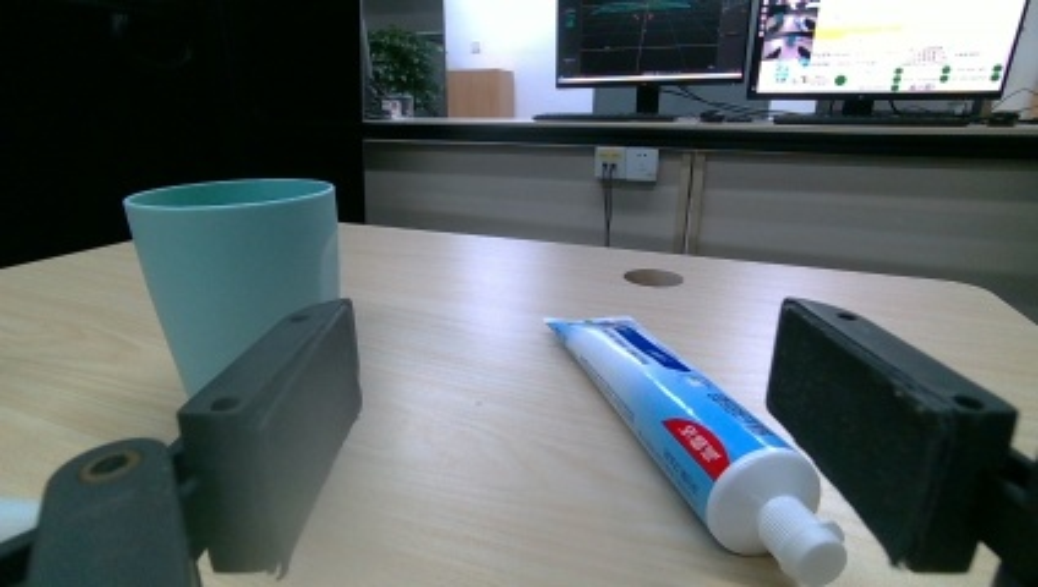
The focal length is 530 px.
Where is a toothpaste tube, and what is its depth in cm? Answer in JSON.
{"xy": [745, 478], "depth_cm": 15.7}
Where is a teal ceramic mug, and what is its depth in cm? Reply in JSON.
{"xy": [236, 238], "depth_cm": 20.7}
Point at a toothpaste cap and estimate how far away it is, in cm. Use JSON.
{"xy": [801, 539], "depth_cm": 14.0}
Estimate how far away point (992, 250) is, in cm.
120.2
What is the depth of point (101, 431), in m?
0.23
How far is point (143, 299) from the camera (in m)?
0.40
